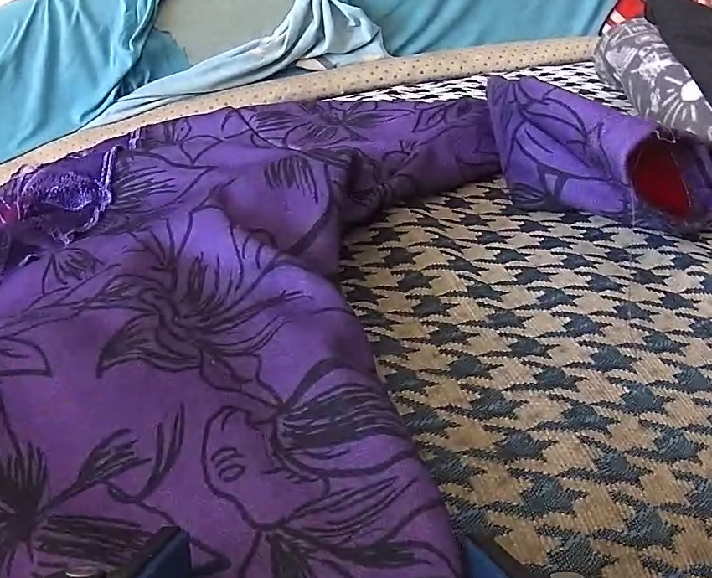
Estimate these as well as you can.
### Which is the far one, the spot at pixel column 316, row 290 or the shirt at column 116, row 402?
The spot at pixel column 316, row 290

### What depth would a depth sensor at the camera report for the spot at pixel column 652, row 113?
35.9 cm

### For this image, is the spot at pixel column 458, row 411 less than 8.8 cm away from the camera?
No

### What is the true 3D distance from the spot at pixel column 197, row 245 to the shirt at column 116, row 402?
8.9 cm

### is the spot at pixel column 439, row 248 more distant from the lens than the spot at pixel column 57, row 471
Yes

